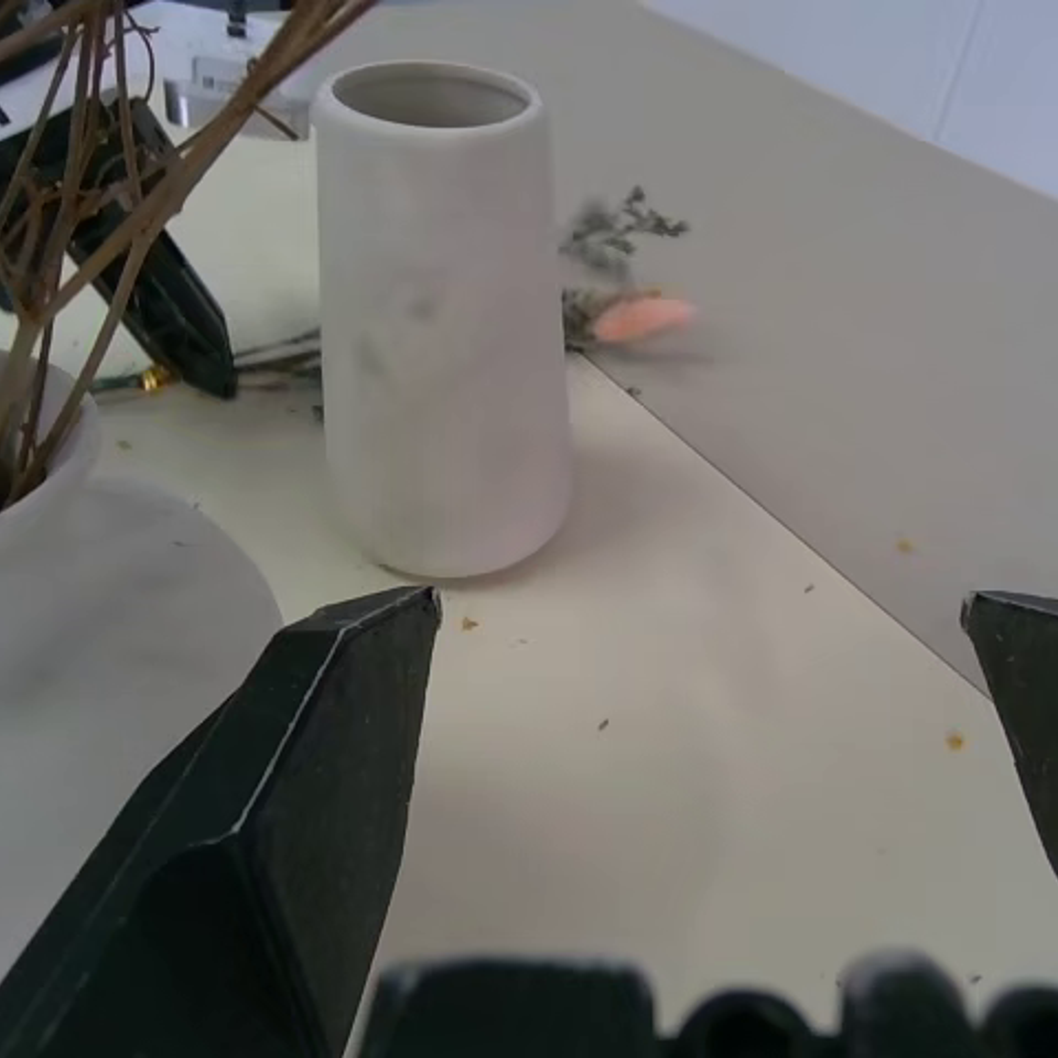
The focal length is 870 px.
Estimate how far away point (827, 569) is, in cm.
32.2
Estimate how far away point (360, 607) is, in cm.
8.9
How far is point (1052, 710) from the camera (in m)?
0.085
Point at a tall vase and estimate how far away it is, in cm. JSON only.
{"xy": [439, 281], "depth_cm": 22.0}
